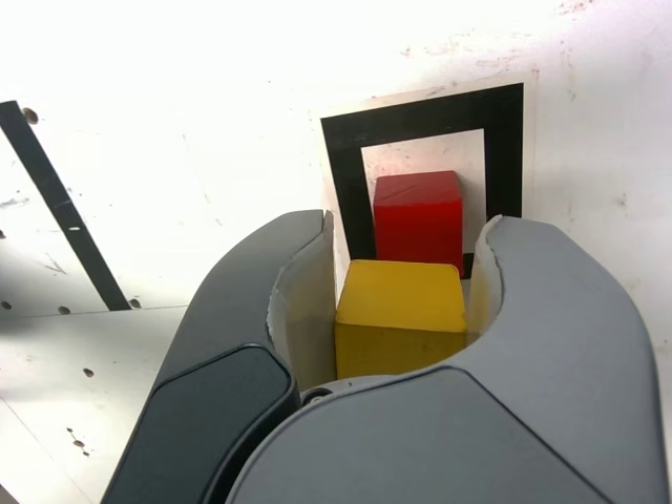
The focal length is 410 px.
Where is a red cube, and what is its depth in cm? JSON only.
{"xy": [418, 214], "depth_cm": 18.5}
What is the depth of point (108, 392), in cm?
35.6
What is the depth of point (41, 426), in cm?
40.2
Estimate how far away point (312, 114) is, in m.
0.210
